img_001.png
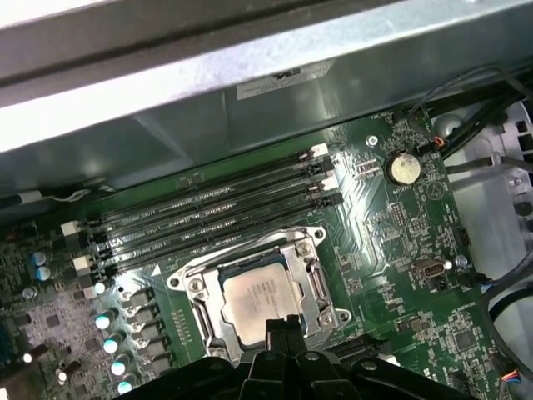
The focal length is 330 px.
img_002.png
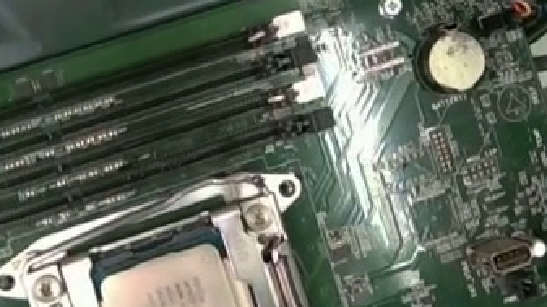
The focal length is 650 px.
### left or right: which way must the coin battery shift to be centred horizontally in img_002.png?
Left.

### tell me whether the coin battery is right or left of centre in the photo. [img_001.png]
Right.

